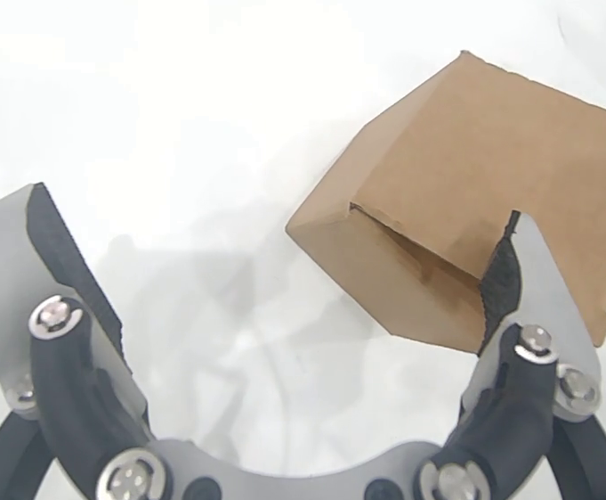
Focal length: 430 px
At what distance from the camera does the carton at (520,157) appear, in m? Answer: 0.139 m
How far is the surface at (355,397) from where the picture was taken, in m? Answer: 0.220 m
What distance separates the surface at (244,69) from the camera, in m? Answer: 0.213 m
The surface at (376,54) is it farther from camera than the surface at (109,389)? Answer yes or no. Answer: yes
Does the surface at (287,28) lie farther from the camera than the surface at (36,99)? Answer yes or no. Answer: yes
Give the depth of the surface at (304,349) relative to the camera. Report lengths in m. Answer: 0.213 m
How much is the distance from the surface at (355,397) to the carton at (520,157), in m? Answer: 0.139 m
